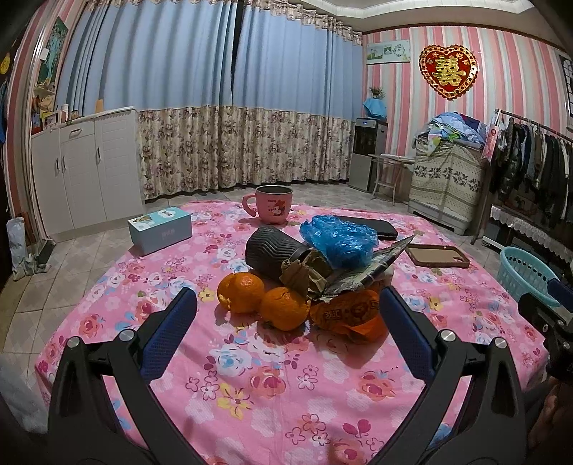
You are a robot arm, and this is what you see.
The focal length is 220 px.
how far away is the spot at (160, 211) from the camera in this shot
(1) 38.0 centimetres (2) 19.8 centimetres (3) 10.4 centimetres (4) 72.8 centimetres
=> 1
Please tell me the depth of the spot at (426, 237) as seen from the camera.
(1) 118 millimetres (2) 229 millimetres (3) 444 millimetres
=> 3
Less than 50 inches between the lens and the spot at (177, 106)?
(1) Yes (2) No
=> 2
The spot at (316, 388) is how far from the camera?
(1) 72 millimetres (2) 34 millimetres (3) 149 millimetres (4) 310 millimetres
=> 3
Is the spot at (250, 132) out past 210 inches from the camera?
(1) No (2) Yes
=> 1
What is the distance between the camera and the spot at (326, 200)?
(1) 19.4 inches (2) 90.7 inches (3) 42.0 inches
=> 2
